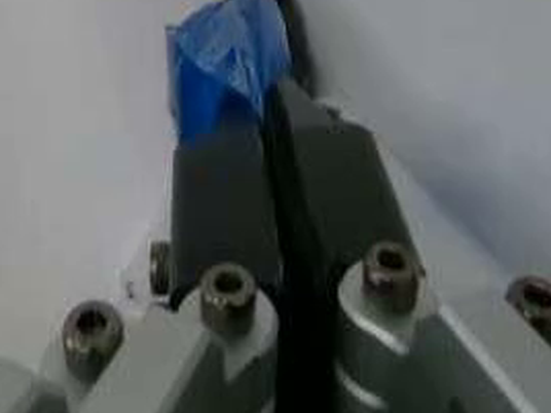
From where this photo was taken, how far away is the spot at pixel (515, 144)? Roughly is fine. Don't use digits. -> three hundred seventy-six millimetres
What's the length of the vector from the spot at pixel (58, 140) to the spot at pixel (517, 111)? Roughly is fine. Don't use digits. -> three hundred millimetres
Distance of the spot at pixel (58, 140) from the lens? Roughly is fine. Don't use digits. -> four hundred sixty-nine millimetres
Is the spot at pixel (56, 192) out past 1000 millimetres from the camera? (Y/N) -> N
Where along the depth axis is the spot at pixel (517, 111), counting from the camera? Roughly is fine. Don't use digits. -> three hundred seventy-one millimetres
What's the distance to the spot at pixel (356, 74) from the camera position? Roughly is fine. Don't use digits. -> three hundred ninety millimetres
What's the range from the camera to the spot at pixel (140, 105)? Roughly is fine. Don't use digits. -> four hundred forty millimetres
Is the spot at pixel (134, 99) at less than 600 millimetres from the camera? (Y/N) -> Y
